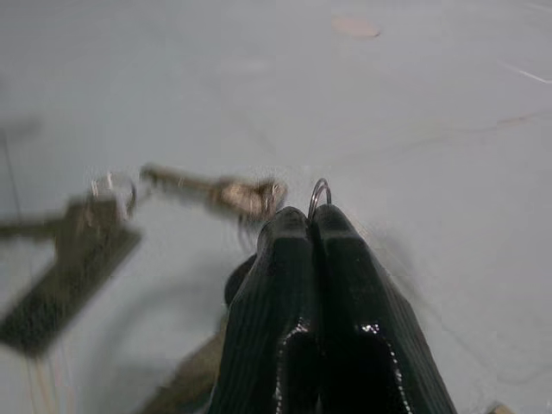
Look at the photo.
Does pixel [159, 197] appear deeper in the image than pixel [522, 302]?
yes

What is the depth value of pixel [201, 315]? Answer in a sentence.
The distance from the camera to pixel [201, 315] is 11.3 cm.

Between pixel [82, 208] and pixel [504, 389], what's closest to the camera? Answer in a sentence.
For pixel [82, 208] versus pixel [504, 389], closer to the camera is pixel [504, 389].

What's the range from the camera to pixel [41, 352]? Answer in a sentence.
The scene depth at pixel [41, 352] is 10.0 cm.

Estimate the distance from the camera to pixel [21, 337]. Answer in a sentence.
Pixel [21, 337] lies at roughly 10.3 cm from the camera.

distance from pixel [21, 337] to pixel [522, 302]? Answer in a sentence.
Pixel [21, 337] and pixel [522, 302] are 16.1 cm apart.

